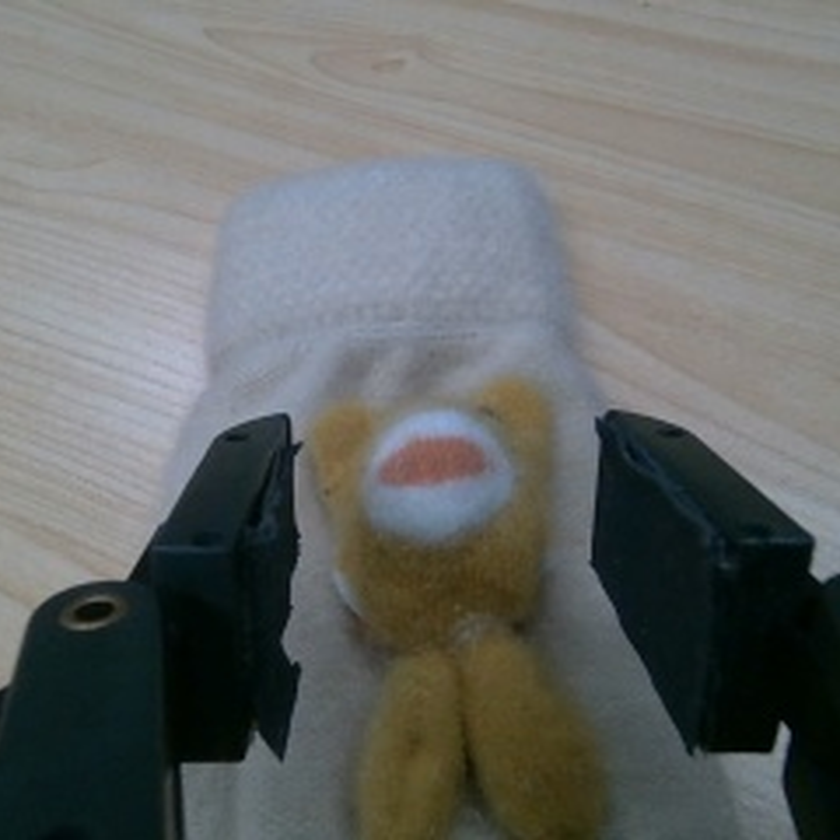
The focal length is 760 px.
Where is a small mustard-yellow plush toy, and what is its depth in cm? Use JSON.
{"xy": [432, 470], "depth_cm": 11.6}
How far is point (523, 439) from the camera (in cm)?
12.2
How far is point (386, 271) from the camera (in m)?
0.149
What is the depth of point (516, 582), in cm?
11.6
